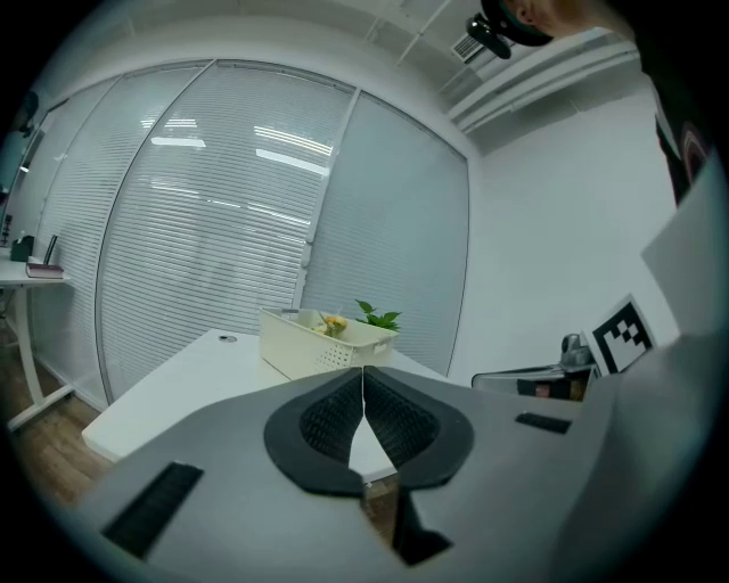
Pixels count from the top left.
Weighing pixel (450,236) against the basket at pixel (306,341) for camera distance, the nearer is the basket at pixel (306,341).
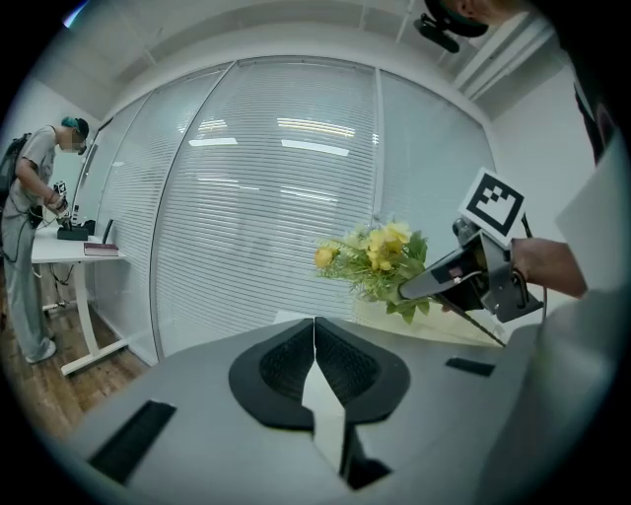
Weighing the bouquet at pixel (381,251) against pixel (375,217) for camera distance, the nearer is the bouquet at pixel (381,251).
